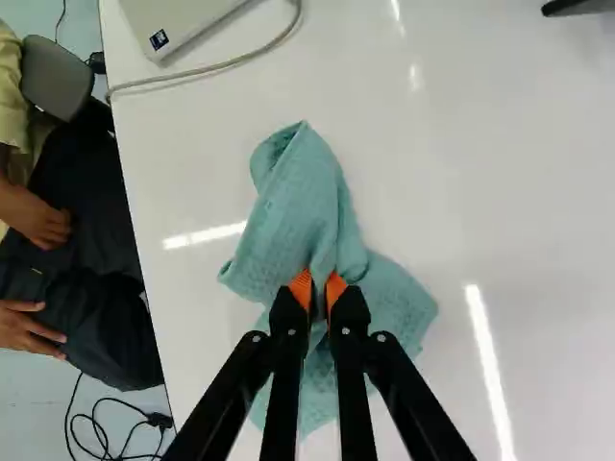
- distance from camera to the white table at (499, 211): 195 mm.
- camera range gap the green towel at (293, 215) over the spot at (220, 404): 86 mm.
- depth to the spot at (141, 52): 234 mm.
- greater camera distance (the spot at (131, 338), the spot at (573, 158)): The spot at (131, 338).
